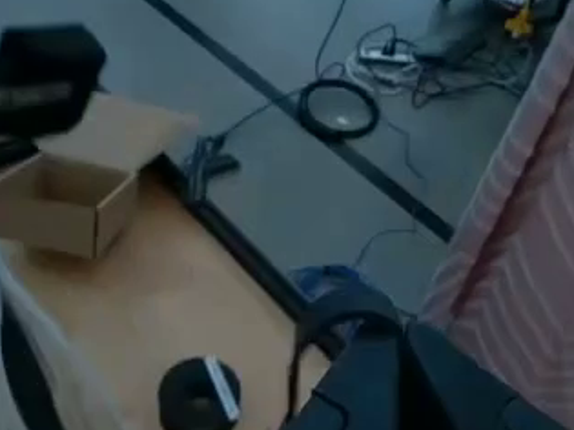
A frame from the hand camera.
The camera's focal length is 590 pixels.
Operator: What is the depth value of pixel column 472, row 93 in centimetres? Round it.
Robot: approximately 235 centimeters
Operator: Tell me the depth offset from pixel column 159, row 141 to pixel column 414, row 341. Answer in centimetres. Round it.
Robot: approximately -60 centimeters
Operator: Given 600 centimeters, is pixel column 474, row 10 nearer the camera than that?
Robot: yes
